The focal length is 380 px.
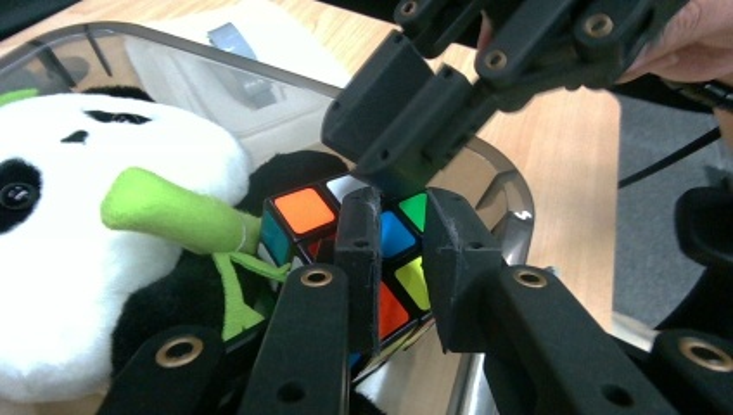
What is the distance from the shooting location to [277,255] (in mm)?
102

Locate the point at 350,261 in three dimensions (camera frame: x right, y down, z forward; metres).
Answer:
(-0.003, 0.011, 0.075)

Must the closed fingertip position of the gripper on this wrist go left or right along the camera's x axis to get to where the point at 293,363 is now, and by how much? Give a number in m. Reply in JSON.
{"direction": "left", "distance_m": 0.020}

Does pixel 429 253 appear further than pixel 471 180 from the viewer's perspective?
No

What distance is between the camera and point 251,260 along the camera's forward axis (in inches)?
4.26

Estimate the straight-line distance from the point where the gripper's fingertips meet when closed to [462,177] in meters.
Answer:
0.067

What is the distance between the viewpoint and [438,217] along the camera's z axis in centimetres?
8.9

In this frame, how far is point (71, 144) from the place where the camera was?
131 mm

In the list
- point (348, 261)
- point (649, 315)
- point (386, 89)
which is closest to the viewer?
point (348, 261)

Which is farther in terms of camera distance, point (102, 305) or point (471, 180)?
point (471, 180)

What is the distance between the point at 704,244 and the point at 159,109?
41.8cm

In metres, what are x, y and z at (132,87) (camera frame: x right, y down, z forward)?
(-0.127, -0.065, 0.201)

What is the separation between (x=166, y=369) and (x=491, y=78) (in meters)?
0.090

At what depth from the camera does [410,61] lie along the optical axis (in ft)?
0.361

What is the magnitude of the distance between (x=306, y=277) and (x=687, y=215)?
0.410 m

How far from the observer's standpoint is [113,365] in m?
0.118

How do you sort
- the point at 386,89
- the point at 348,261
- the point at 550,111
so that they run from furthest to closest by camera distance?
1. the point at 550,111
2. the point at 386,89
3. the point at 348,261

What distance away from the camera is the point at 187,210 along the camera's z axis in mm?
106

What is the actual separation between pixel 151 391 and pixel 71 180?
10.7cm

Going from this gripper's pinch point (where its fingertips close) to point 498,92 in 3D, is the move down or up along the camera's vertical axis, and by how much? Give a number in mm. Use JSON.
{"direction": "up", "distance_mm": 37}

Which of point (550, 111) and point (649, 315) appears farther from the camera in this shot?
point (649, 315)

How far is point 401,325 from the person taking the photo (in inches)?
3.64

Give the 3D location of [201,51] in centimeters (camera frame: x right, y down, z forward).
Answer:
(-8.1, -7.7, 18.3)

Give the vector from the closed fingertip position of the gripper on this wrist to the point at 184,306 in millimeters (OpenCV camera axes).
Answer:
(-68, 24, 6)

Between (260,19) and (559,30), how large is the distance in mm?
424

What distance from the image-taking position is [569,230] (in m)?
0.293

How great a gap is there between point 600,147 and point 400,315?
344 mm
